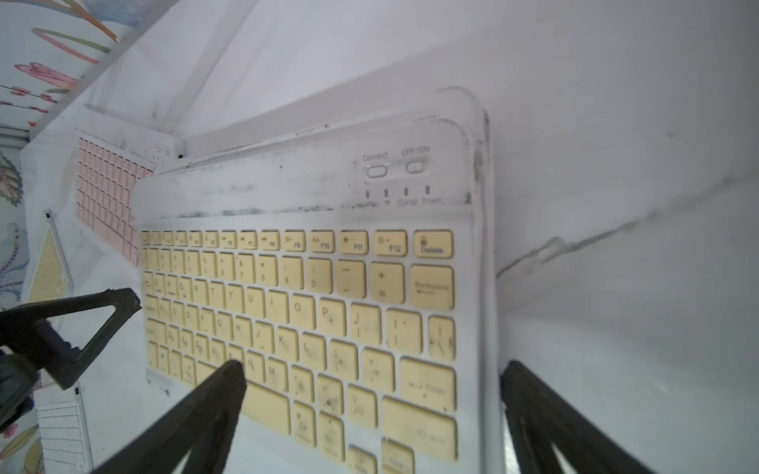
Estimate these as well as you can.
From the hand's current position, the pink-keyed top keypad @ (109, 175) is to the left.
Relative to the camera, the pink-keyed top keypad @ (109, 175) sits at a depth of thirty centimetres.
